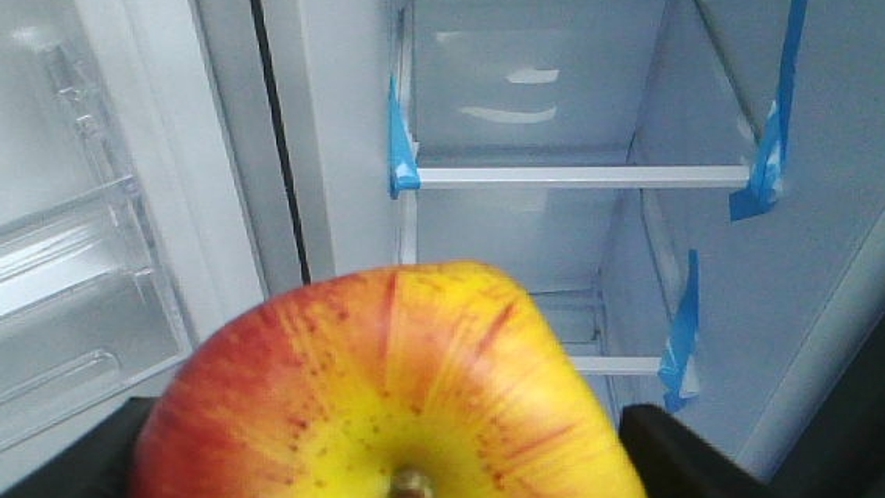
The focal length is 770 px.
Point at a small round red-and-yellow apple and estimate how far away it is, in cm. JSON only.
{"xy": [392, 445], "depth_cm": 9.4}
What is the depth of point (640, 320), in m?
0.924
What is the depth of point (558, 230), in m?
1.083
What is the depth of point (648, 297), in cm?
89.3
